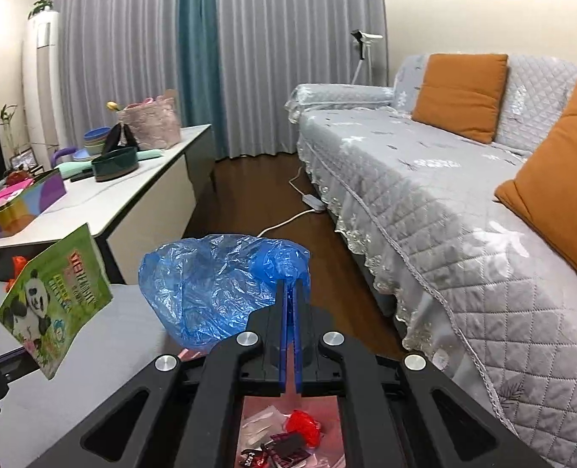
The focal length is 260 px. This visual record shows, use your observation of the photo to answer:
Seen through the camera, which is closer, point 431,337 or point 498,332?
point 498,332

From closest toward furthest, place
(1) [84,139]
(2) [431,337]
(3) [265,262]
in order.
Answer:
(3) [265,262]
(2) [431,337]
(1) [84,139]

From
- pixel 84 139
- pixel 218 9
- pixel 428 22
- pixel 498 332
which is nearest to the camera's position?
pixel 498 332

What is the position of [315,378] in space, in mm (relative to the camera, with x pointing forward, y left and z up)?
(67, -8, -42)

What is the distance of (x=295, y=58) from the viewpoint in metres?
1.767

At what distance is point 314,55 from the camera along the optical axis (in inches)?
69.75

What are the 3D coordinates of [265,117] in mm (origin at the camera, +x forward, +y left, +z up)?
(2010, 193, 965)

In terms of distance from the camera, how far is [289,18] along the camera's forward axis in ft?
5.156

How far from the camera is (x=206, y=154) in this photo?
1207 millimetres

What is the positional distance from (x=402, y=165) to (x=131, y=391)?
1.839ft

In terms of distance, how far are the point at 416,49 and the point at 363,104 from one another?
61.5 centimetres

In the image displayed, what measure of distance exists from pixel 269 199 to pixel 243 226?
0.307 metres

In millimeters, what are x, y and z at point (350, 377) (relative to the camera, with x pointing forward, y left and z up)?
(62, -17, -39)

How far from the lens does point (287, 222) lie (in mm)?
1174

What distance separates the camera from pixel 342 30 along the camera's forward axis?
1.652 meters

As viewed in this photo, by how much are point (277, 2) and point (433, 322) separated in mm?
2316

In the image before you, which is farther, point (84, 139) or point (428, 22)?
point (428, 22)

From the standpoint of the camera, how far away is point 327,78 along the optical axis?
188.5cm

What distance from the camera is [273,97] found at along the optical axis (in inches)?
75.65

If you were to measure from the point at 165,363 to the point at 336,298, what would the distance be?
2.427ft

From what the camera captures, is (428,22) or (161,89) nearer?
(428,22)

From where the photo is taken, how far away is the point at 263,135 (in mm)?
2095

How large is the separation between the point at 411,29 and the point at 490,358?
2.033 m
